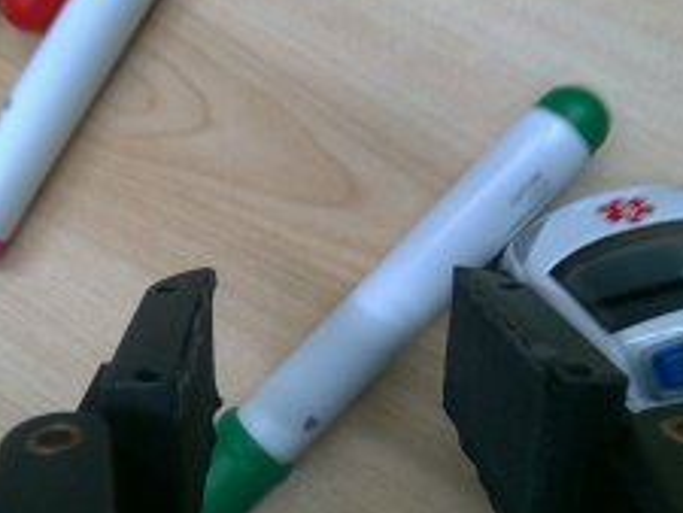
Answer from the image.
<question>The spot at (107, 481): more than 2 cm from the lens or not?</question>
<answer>yep</answer>
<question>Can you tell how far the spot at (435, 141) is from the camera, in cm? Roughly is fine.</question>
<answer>The camera is 14 cm from the spot at (435, 141).</answer>
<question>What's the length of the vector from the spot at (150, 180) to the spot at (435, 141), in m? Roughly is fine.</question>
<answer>Approximately 0.06 m.</answer>
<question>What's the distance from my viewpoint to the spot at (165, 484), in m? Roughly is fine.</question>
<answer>Somewhere near 0.07 m.</answer>
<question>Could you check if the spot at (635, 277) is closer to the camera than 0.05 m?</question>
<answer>nope</answer>
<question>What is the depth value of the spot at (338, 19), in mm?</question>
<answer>145 mm, roughly.</answer>
